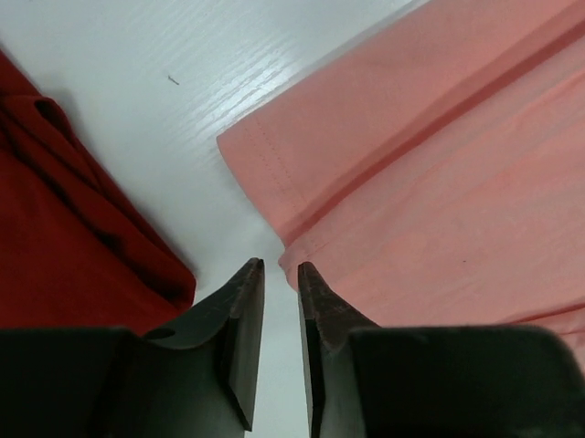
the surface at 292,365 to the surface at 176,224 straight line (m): 0.127
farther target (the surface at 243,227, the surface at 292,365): surface at 292,365
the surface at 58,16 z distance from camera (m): 0.165
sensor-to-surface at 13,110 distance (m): 0.171
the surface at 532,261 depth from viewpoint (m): 0.202
